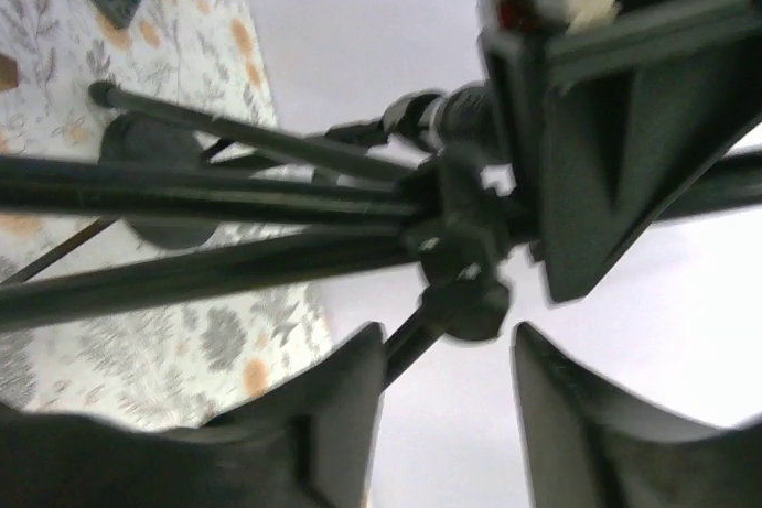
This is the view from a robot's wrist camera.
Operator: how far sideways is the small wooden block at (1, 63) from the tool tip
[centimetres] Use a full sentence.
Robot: The left-right offset of the small wooden block at (1, 63) with respect to the end effector is 20.6 cm to the left.
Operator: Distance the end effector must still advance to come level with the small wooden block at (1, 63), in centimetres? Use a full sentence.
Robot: Moving straight along its axis, the tool tip reaches the level of the small wooden block at (1, 63) after 13.2 cm.
